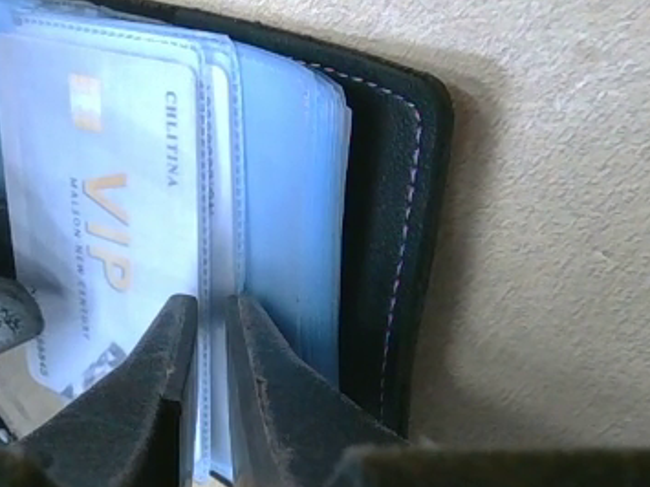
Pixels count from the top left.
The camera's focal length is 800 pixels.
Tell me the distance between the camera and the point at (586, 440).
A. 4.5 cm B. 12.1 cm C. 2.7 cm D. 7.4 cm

B.

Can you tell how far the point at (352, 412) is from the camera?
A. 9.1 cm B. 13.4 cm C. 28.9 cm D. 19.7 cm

A.

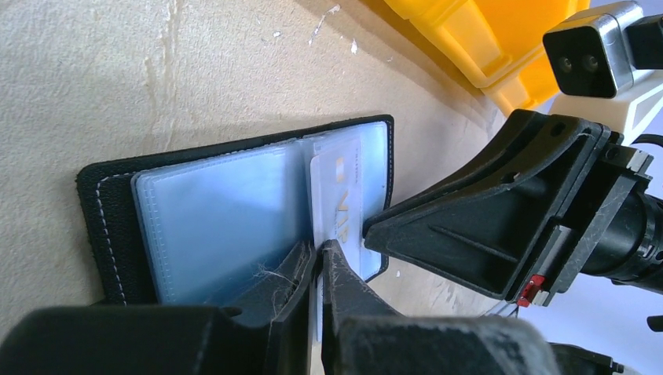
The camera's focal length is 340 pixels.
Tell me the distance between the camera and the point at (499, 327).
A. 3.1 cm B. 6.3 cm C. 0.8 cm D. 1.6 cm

A.

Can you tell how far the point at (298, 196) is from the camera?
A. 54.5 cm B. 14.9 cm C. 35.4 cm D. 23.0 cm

B.

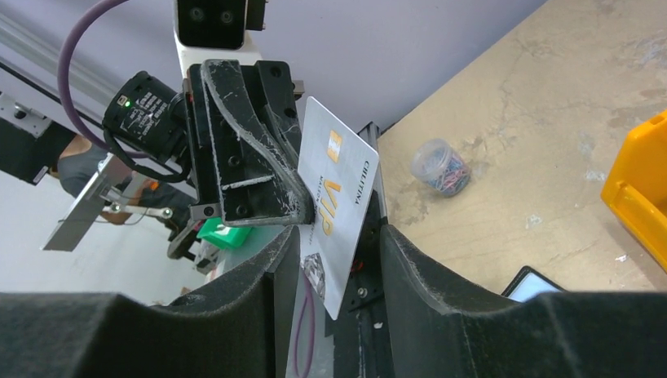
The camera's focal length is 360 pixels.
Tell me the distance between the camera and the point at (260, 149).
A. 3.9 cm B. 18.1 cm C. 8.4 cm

B.

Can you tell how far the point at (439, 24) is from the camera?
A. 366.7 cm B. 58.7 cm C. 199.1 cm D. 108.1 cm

B.

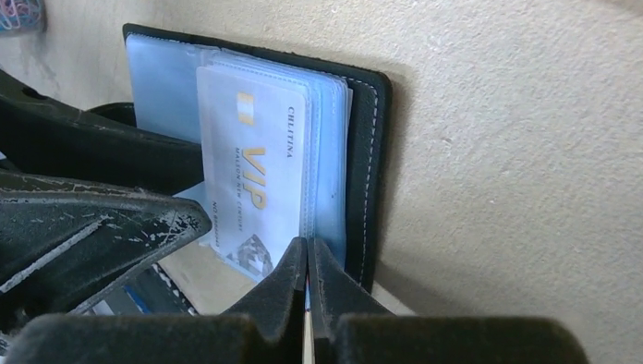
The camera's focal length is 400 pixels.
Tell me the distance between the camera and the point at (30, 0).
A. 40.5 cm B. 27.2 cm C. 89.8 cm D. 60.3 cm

B.

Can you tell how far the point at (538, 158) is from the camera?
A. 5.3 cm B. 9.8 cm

B.

